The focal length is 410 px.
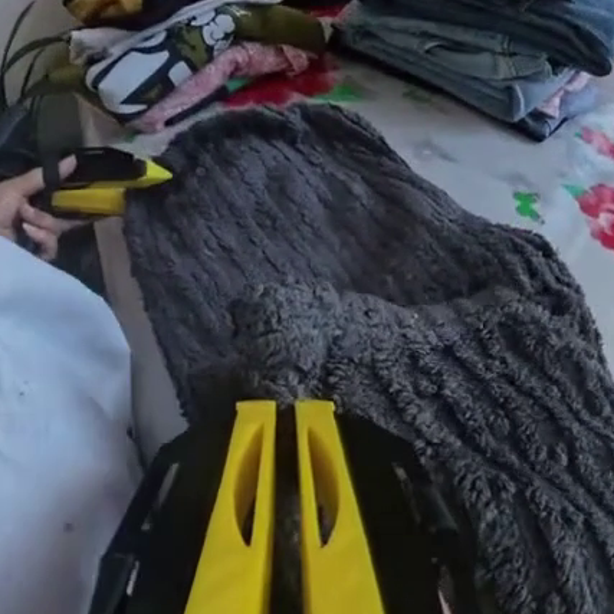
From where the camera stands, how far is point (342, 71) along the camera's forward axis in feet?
2.064

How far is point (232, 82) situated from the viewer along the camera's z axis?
1.983ft

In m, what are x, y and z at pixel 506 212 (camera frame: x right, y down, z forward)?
(0.225, -0.115, 0.439)

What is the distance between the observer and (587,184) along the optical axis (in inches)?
18.51

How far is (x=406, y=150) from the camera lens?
505 millimetres

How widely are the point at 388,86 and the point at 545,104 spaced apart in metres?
0.229

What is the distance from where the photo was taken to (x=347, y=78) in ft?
2.018

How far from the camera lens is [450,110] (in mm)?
557

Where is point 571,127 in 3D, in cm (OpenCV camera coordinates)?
(40.5, -29.7, 54.5)

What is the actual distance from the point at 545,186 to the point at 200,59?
1.603 feet

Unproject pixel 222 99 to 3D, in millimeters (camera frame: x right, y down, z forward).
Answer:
(-123, -332, 609)

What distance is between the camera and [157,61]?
0.507 meters

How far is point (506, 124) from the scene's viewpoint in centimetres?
53.9

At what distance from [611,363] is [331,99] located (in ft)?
1.614

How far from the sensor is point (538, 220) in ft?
1.418
